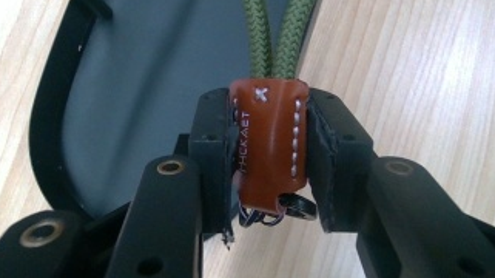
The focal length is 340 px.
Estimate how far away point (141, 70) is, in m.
0.244
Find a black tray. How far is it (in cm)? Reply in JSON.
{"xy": [134, 64], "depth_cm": 24.4}
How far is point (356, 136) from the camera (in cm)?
8.0
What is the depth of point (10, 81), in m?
0.242
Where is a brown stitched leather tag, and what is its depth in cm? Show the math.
Pixel: (269, 99)
Opposite edges: (269, 79), (269, 213)
Size in pixels = 213 − 79 = 134 px
True size ≈ 3.8 cm
Distance = focal length × true size / size in pixels = 340 × 3.8 / 134 = 9.6 cm
